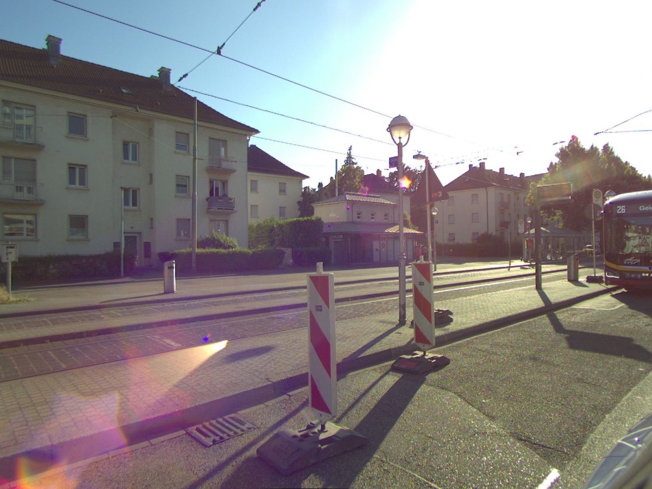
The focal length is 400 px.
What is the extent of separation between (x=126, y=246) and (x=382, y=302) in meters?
20.5

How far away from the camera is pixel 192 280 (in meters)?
18.5

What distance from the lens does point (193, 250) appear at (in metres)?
23.3

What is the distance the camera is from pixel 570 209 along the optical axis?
53.7 m

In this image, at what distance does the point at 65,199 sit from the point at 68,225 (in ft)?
4.65

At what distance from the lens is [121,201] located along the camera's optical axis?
25.1 m

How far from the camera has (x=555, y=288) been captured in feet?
42.8

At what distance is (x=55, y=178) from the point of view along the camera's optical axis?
22113 mm

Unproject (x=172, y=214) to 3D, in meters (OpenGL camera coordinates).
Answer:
(-10.38, 1.93, -26.85)

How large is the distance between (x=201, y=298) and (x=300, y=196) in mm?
40044

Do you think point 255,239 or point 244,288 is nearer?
point 244,288

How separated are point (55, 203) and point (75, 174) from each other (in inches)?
82.2

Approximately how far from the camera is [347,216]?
35.6 metres

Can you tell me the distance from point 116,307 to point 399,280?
38.1ft

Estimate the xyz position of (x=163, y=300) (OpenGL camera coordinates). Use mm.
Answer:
(-4892, -1636, -11952)

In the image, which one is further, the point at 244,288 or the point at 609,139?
the point at 609,139

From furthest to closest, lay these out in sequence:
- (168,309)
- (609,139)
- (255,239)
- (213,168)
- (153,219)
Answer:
(609,139) > (255,239) > (213,168) > (153,219) > (168,309)

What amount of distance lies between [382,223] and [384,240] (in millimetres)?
2364

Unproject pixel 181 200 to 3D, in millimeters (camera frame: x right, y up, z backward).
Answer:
(-9963, 2910, -27259)

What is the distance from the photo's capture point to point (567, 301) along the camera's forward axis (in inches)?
421

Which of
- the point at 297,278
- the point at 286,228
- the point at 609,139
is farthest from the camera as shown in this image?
the point at 609,139

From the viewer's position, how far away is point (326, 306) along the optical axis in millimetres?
10377
